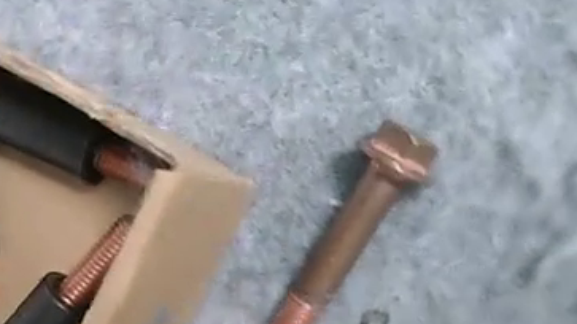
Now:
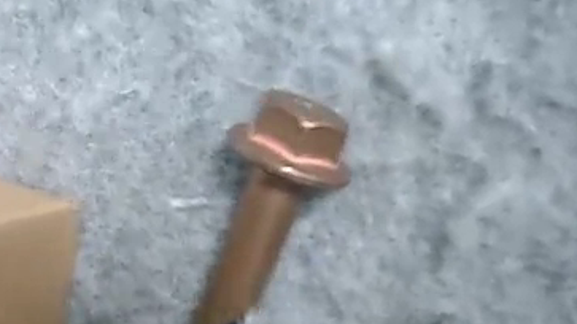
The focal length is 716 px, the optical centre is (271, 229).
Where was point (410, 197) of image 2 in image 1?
[503, 240]
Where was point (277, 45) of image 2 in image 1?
[436, 113]
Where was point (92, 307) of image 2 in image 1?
[242, 261]
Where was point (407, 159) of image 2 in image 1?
[509, 213]
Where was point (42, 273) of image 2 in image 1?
[226, 225]
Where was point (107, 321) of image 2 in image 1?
[250, 275]
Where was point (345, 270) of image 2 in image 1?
[442, 279]
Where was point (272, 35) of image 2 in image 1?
[434, 106]
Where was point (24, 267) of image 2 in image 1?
[223, 215]
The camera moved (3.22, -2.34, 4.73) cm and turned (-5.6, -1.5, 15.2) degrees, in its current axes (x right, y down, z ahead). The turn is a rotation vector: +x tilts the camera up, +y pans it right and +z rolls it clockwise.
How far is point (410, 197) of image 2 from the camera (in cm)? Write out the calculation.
Same point in image 1: (503, 240)
Lens distortion: small
With the camera's turn undone = (503, 240) rotated by (5.6, 1.5, -15.2) degrees = (511, 106)
Parallax in x = 511 - 410 = 101 px
Pixels from centre = 511 - 271 = 240 px
Depth = (focal length × move right - pixels from centre × move ahead) / parallax = (716 × 3.22 - 240 × 4.73) / 101 = (2305.52 - 1135.2) / 101 = 1170.32 / 101 = 11.6 cm
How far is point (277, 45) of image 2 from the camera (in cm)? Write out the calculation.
Same point in image 1: (436, 113)
Lens distortion: small
With the camera's turn undone = (436, 113) rotated by (5.6, 1.5, -15.2) degrees = (413, -4)
Parallax in x = 413 - 277 = 136 px
Pixels from centre = 413 - 271 = 142 px
Depth = (focal length × move right - pixels from centre × move ahead) / parallax = (716 × 3.22 - 142 × 4.73) / 136 = (2305.52 - 671.66) / 136 = 1633.86 / 136 = 12.0 cm
